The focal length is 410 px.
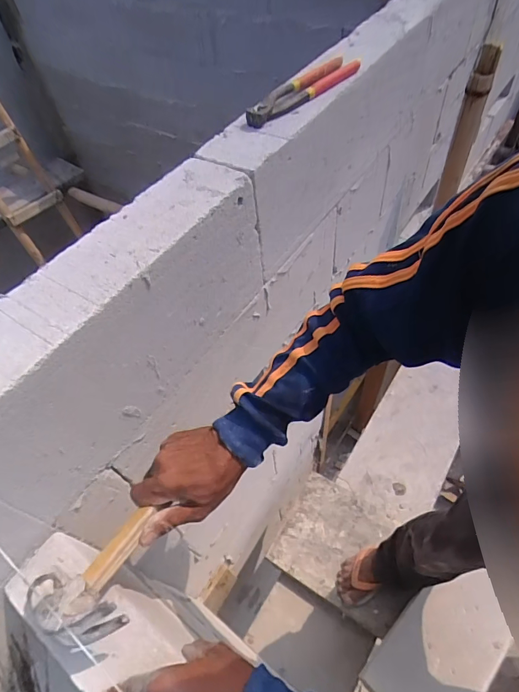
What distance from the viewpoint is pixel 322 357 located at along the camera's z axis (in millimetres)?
446

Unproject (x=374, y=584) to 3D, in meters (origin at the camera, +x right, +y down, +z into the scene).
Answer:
(0.324, 0.674, 1.145)

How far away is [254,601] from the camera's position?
197.4cm

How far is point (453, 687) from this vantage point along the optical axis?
3.034ft

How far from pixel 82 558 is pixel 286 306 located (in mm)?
512

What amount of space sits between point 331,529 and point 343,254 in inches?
33.75

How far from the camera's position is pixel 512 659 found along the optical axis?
107.3 cm

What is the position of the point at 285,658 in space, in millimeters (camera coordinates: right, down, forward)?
(71, 864, 1124)

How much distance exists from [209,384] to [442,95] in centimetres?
105.6

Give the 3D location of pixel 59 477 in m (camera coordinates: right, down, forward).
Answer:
(-0.216, 0.143, 0.439)

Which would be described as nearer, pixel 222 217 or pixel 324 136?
pixel 222 217

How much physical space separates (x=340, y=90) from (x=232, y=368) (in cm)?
46.0

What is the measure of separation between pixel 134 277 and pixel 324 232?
1.601ft

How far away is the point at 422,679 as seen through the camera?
930 millimetres

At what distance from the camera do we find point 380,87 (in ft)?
2.400

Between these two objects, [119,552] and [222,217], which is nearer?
[119,552]

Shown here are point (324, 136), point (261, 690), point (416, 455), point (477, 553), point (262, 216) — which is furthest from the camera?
point (416, 455)

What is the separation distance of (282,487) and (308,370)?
1544 mm

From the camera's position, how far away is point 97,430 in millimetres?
455

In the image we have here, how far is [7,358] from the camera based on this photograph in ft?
1.159

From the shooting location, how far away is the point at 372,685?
934 mm

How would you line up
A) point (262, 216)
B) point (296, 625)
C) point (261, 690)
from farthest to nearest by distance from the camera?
point (296, 625), point (262, 216), point (261, 690)
